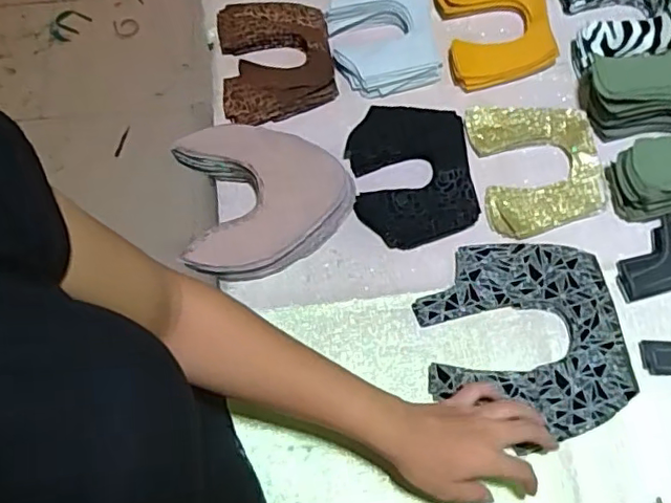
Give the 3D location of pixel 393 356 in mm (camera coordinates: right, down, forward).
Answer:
(58, 105, 609)

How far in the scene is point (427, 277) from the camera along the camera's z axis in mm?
634

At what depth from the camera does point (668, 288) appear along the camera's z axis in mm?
628

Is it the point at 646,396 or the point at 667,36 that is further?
the point at 667,36

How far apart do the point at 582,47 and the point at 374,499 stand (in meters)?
0.56

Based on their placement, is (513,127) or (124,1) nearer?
(513,127)

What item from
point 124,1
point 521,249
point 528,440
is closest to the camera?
point 528,440

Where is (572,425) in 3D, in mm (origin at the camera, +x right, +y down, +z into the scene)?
(219, 161, 562)

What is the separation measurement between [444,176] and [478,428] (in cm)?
27.3

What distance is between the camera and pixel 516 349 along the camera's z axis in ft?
1.97

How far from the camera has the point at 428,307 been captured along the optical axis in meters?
0.62

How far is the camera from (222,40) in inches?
29.98

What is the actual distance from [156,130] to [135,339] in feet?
5.07

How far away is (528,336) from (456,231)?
0.13 m

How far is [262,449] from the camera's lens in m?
0.57

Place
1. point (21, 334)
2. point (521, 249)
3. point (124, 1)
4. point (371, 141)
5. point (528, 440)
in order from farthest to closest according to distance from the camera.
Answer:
point (124, 1), point (371, 141), point (521, 249), point (528, 440), point (21, 334)

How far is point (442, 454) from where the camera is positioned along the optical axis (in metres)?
0.48

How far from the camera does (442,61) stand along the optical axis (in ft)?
2.43

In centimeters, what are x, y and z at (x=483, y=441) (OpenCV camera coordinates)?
(11.8, 15.1, 48.4)

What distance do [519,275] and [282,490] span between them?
0.31m

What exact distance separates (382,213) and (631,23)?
1.263ft

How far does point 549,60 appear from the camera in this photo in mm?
722

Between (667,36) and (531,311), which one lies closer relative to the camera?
(531,311)
